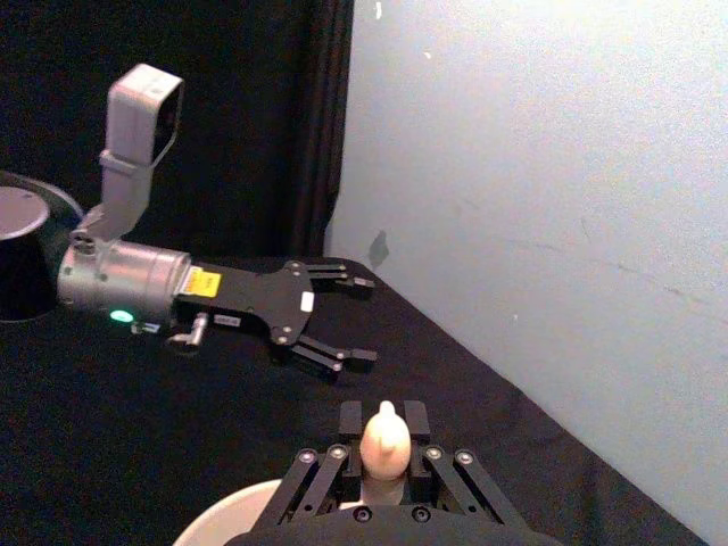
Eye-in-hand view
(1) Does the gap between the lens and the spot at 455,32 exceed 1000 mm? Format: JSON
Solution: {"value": false}
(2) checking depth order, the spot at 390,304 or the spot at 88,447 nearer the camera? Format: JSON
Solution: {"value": "spot at 88,447"}
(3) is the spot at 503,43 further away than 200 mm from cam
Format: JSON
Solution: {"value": true}
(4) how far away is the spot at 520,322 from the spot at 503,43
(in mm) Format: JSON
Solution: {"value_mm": 335}
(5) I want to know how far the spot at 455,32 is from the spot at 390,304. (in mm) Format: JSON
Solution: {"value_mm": 400}
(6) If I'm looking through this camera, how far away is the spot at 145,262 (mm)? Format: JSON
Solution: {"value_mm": 311}
